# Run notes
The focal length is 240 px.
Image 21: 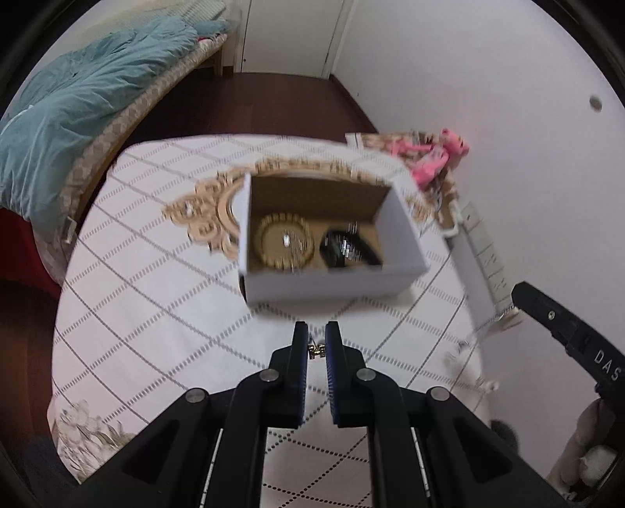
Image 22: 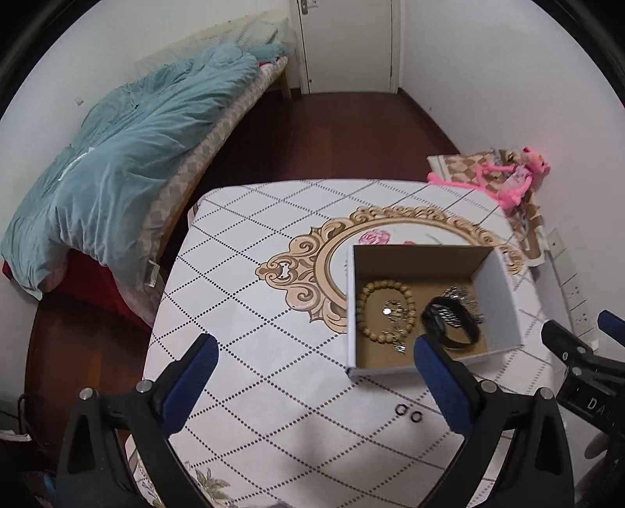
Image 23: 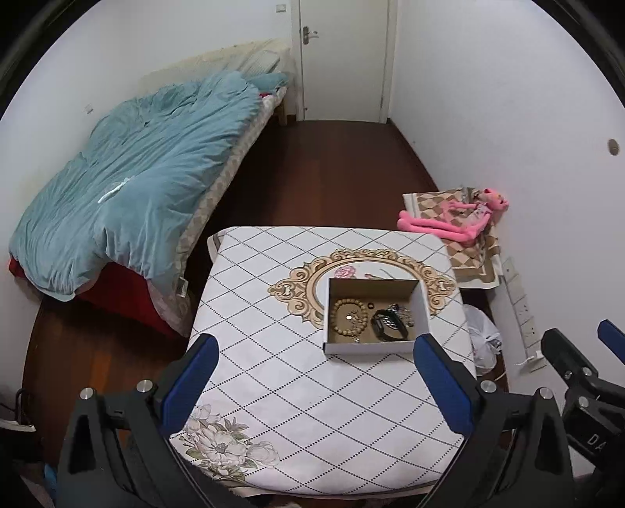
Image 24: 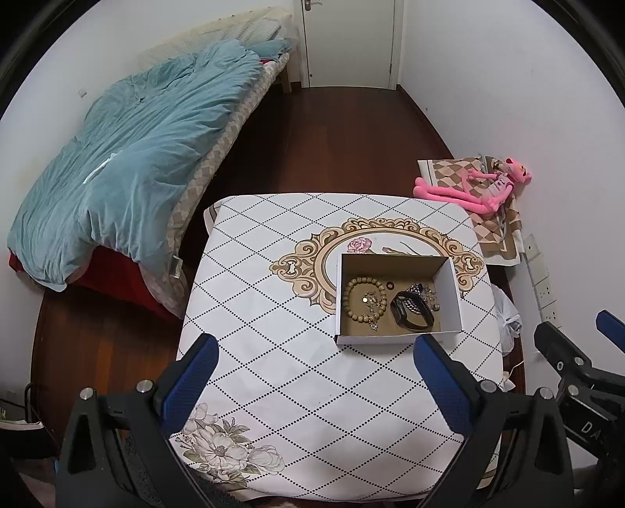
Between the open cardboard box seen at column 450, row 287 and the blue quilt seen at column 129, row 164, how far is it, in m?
0.693 metres
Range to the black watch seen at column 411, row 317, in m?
0.366 metres
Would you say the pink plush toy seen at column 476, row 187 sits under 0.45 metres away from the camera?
No
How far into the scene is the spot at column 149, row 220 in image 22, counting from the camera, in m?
0.418 metres
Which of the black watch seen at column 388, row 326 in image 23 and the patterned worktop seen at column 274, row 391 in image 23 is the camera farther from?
The black watch
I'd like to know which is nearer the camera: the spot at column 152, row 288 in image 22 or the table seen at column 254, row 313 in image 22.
The table seen at column 254, row 313 in image 22
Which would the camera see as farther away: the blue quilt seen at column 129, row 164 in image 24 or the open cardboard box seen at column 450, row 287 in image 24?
The blue quilt
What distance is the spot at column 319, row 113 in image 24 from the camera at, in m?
1.589 metres
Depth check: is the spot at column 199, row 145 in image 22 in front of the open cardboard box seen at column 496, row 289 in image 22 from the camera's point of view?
No
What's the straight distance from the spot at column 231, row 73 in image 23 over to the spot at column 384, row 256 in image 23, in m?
1.768 metres
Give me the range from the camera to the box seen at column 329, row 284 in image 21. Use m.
0.221 metres
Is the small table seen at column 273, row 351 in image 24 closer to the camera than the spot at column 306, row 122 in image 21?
Yes
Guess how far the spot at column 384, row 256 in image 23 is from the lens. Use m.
0.547 metres
